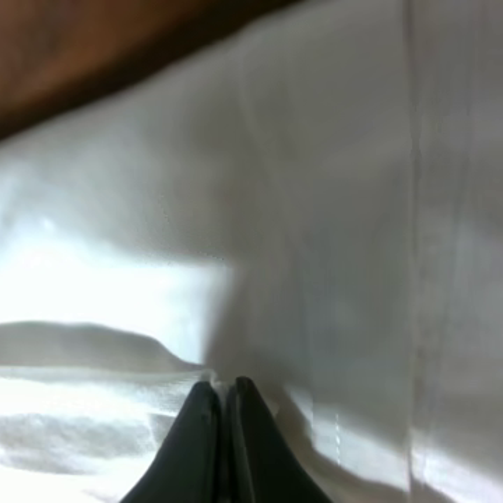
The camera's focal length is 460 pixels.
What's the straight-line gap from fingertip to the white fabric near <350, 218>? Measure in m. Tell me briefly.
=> About 0.050 meters straight-line.
